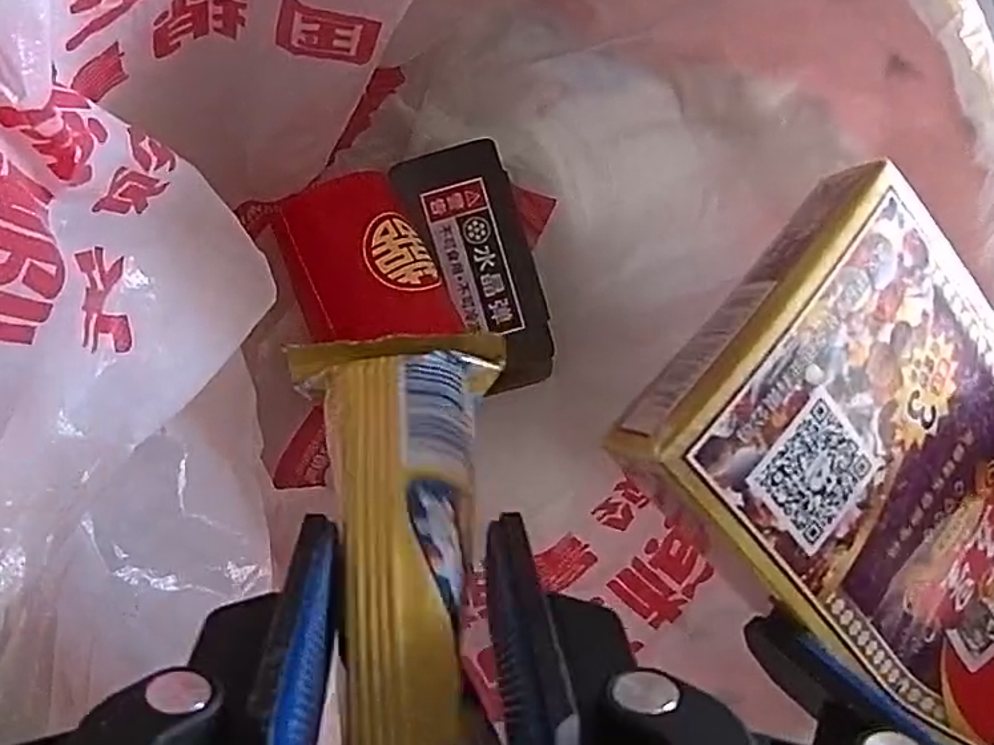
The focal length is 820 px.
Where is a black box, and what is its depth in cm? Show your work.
Position in the image: (478, 250)
Edges: (433, 152), (546, 378)
Apparent span = √((546 - 433)² + (378 - 152)²) = 253 px
Real span ≈ 10.5 cm
Distance from the camera = focal length · real span / apparent span = 820 · 10.5 / 253 = 34.0 cm
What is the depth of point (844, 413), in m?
0.100
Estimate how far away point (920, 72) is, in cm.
15.0
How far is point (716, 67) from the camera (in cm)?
21.7
